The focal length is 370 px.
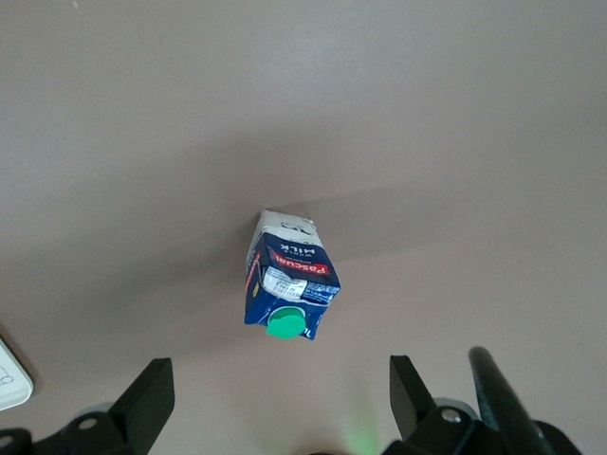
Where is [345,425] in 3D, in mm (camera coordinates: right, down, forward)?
(71, 347, 644)

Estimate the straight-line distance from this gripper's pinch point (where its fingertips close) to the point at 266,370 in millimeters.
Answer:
465

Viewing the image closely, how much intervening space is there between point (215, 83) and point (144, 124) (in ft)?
0.339

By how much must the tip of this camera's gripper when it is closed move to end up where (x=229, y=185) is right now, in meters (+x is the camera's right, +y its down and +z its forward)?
(-0.090, -0.118, 0.324)

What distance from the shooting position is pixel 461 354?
23.82 inches

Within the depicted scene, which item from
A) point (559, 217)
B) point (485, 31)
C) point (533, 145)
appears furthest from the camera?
point (559, 217)

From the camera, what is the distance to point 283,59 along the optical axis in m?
0.439

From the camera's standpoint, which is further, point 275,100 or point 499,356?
point 499,356

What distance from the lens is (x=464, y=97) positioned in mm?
466

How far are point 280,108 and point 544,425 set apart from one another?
16.66 inches

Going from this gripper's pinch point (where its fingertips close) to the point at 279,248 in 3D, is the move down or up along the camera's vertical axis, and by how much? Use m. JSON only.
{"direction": "up", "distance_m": 0.040}

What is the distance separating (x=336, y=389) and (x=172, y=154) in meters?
0.452

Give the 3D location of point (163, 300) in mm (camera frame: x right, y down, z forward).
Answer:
(-210, 106, 540)

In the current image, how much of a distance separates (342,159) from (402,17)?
0.592 ft

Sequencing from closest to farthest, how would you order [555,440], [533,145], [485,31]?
[555,440] < [485,31] < [533,145]

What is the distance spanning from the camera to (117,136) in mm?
458

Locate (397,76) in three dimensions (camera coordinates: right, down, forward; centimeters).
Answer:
(11.4, -18.9, 45.3)

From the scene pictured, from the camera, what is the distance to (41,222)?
1.604 ft

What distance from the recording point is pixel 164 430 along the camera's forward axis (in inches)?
24.58

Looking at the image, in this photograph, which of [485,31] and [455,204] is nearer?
[485,31]

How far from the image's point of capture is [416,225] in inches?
20.55

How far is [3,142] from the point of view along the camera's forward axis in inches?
17.82

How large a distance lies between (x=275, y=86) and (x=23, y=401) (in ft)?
2.033

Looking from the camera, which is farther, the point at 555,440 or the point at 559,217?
the point at 559,217

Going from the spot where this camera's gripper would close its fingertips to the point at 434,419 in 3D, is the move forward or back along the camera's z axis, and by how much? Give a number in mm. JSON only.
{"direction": "back", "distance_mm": 61}

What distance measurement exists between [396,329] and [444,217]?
19.3 centimetres

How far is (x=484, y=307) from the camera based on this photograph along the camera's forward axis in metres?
0.576
